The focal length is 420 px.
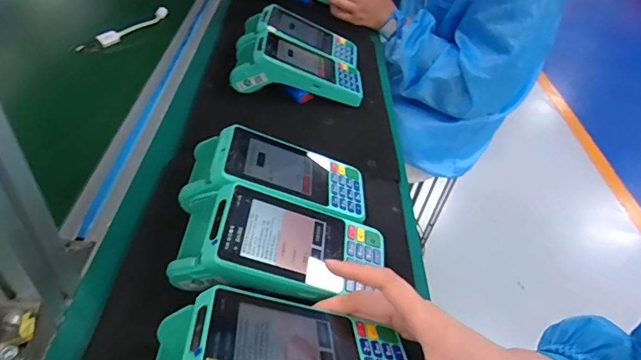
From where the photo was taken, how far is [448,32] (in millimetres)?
772

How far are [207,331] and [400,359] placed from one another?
134 mm

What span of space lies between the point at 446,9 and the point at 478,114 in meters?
0.207

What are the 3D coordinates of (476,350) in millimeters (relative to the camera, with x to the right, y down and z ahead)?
(102, 112, 274)

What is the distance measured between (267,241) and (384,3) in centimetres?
59.5

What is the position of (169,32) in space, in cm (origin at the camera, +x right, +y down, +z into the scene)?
(-25.7, -25.2, 71.2)

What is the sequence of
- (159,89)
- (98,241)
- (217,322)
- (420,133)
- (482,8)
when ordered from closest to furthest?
(217,322)
(98,241)
(159,89)
(482,8)
(420,133)

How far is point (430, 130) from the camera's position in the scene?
0.872 metres

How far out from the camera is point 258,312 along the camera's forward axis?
28.2cm

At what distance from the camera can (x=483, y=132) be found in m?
0.865

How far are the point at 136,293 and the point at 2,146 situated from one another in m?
0.149

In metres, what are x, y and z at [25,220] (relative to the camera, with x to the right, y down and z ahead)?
(-0.185, 0.026, 0.263)

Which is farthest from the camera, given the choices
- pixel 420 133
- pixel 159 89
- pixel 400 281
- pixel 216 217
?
pixel 420 133

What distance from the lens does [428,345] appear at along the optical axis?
0.267m

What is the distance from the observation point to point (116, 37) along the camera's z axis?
0.630 metres

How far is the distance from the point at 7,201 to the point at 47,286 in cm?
8.4

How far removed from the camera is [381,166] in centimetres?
49.5

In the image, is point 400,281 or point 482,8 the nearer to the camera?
point 400,281

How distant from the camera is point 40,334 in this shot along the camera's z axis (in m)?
0.299

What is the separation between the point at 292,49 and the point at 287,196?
27.6 centimetres

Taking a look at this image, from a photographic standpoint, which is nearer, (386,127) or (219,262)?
(219,262)

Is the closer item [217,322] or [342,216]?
[217,322]

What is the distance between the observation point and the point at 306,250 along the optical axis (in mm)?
338
